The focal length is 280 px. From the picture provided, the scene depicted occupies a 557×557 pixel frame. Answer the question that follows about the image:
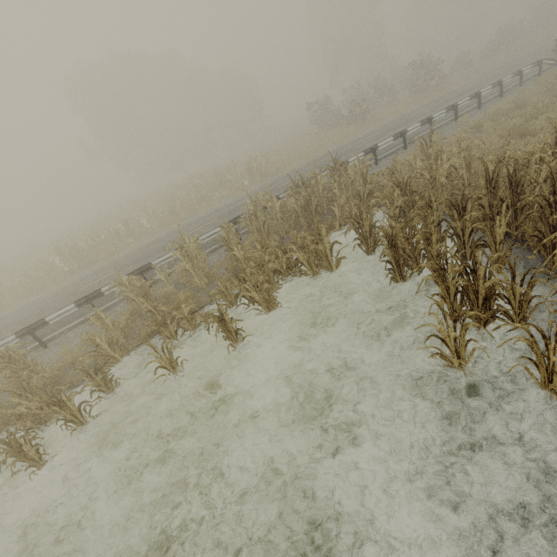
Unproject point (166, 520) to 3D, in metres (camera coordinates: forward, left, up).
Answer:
(4.57, 1.83, -3.97)

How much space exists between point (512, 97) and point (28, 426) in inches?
908

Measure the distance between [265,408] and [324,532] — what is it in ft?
7.39

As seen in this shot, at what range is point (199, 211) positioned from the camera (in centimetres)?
2011

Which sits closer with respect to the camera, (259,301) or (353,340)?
(353,340)

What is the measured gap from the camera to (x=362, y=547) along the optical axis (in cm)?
344

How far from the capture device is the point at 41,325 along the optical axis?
985cm

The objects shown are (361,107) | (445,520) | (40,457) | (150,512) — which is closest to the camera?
(445,520)

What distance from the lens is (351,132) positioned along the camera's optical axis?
2459cm

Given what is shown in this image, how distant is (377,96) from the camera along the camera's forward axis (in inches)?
1208

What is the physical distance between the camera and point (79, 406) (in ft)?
20.5

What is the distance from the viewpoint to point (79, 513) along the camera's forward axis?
17.1 ft

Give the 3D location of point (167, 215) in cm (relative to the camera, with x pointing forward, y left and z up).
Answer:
(2306, 919, 523)

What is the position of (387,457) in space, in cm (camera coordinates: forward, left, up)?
(406, -159, -261)

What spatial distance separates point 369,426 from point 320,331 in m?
2.56

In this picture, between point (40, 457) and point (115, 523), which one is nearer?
point (115, 523)

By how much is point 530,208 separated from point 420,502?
22.4ft

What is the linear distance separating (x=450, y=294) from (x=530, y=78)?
22.6m

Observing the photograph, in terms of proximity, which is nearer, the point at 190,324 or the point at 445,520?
the point at 445,520

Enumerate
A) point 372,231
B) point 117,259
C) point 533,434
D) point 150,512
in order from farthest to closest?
point 117,259
point 372,231
point 150,512
point 533,434

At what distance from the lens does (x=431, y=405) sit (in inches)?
172
